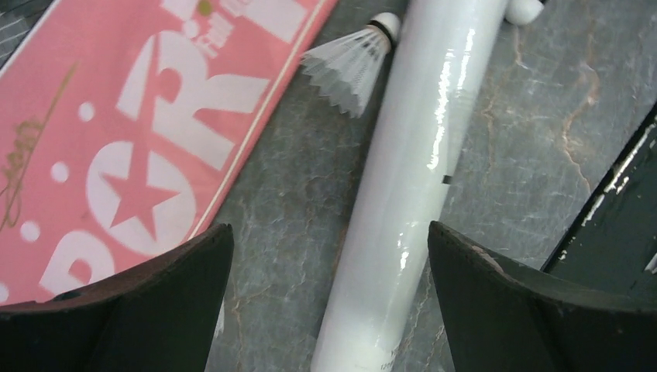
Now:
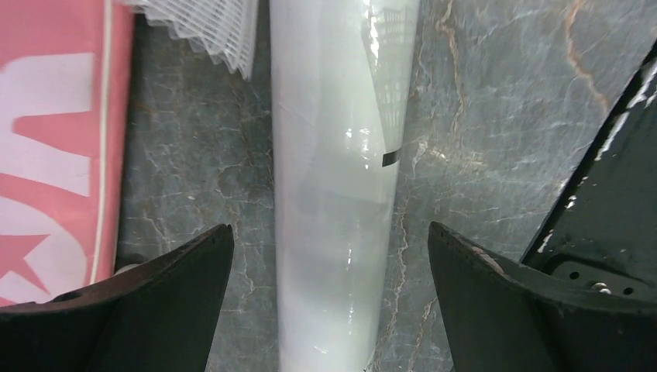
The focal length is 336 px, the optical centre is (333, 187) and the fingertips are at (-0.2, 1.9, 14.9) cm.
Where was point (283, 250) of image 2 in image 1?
[351, 246]
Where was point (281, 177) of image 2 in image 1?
[366, 182]
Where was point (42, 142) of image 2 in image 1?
[208, 127]
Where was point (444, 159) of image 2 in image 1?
[473, 202]
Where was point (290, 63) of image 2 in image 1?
[395, 105]
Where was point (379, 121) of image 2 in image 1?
[446, 151]
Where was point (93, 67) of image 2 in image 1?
[266, 87]
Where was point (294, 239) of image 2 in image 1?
[362, 237]
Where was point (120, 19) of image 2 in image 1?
[293, 65]
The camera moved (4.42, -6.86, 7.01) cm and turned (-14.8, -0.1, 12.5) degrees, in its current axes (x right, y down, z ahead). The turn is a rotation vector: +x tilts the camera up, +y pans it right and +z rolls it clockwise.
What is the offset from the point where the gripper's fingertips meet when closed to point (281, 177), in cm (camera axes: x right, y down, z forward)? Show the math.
In image 1: (366, 182)
Lens distortion: small
Corrected for the turn = (366, 182) rotated by (14.8, 0.1, -12.5) degrees = (356, 86)
Shift in y = 86 − 177 = -91 px
Pixels from centre = 86 − 187 = -101 px
Depth = (focal length × move down − pixels from centre × move ahead) ÷ shift = (336 × (-6.86) − (-101) × 7.01) ÷ (-91) = (-2304.96 − (-708.01)) ÷ (-91) = -1596.95 ÷ (-91) = 17.5 cm
Right of the camera = (x − centre x) × depth ÷ focal length = (281 − 333) × 17.5 ÷ 336 = -2.7 cm
Down from the camera = (y − centre y) × depth ÷ focal length = (177 − 187) × 17.5 ÷ 336 = -0.5 cm
Offset = (right, down, depth) − fingertips = (-2.7, -0.5, 17.5) − (-0.2, 1.9, 14.9) = (-2.5, -2.4, 2.6) cm
Would the fingertips close on that exact spot? no
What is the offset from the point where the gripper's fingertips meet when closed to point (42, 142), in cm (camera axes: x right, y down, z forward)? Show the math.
In image 1: (208, 127)
Lens distortion: small
Corrected for the turn = (208, 127) rotated by (14.8, 0.1, -12.5) degrees = (179, 64)
Shift in x = 179 − 42 = 137 px
Pixels from centre = 179 − 333 = -154 px
Depth = (focal length × move right − pixels from centre × move ahead) ÷ shift = (336 × 4.42 − (-154) × 7.01) ÷ 137 = (1485.12 − (-1079.54)) ÷ 137 = 2564.66 ÷ 137 = 18.7 cm
Right of the camera ≈ -16.4 cm
Down from the camera ≈ -2.5 cm
Offset = (right, down, depth) − fingertips = (-16.4, -2.5, 18.7) − (-0.2, 1.9, 14.9) = (-16.2, -4.4, 3.8) cm
Would the fingertips close on that exact spot? no
